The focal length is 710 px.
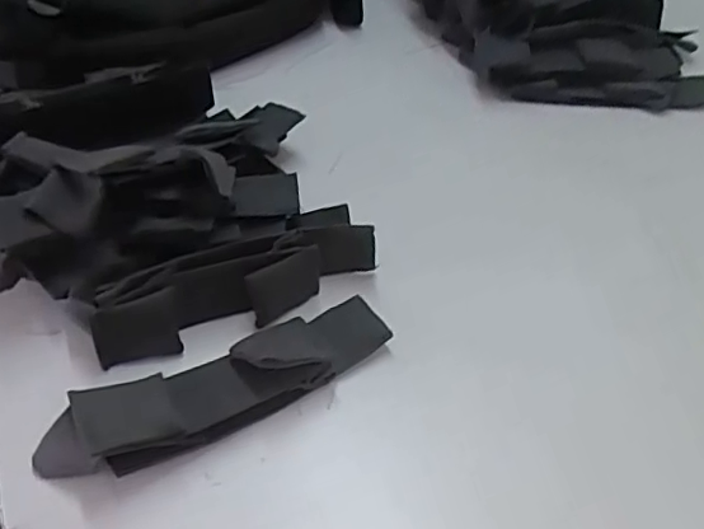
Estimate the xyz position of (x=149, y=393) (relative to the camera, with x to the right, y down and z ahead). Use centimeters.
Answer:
(-11.5, 7.3, 40.5)

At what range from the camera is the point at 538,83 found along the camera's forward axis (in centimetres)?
66.0

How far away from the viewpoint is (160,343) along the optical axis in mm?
454

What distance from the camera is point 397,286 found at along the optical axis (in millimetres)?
510

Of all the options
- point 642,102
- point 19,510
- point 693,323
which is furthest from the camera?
point 642,102

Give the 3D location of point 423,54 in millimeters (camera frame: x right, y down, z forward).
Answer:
(74, -217, 737)

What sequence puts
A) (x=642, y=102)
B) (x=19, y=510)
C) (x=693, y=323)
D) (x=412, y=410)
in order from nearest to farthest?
(x=19, y=510) < (x=412, y=410) < (x=693, y=323) < (x=642, y=102)

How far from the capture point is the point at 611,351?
1.633ft

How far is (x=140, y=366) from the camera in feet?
1.48

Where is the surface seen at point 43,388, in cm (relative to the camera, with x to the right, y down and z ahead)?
(-18.8, 7.6, 43.6)

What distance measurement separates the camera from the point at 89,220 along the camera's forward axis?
440 millimetres

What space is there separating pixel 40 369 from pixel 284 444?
0.545ft

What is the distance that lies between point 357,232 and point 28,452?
0.24 metres

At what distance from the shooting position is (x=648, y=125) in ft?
2.13

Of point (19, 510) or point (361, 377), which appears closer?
point (19, 510)

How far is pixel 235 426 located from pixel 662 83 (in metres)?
0.53

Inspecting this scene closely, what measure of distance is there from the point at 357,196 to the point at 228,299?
14.7cm

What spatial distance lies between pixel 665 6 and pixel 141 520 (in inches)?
26.98

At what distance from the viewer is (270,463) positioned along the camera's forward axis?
0.40m

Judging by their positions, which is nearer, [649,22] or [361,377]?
[361,377]

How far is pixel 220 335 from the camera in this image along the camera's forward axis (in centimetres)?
48.5

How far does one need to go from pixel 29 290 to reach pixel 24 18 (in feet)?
0.78
